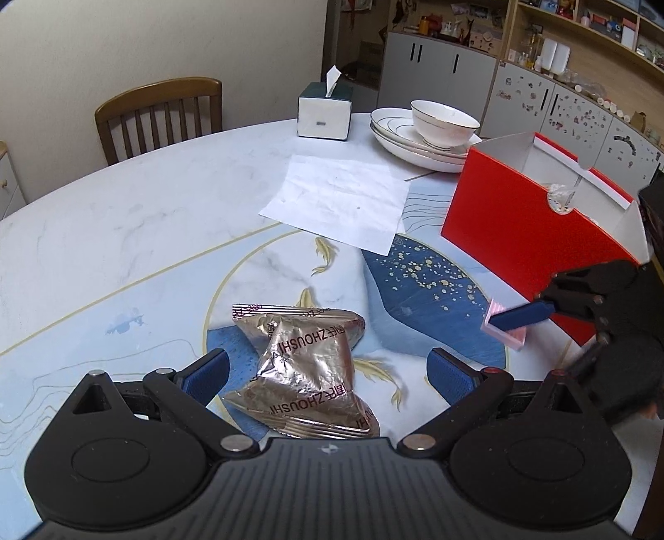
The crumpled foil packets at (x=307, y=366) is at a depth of 7 inches.
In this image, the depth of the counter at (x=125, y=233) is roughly 11 inches.
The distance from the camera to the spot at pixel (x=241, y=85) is 39 inches.
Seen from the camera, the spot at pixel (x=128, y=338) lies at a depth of 8 inches.
